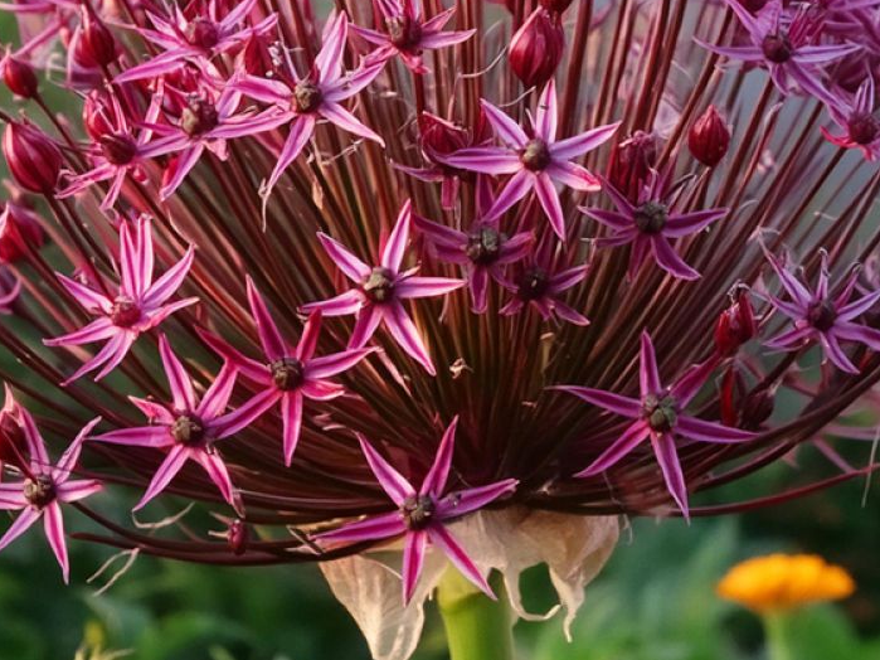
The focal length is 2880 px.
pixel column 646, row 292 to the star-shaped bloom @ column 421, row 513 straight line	0.045 m.
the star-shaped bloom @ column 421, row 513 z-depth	0.362 m.
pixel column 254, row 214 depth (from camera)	0.387 m.
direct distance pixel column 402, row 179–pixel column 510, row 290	0.028 m.
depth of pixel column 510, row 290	0.370 m.
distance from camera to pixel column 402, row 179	0.390 m.
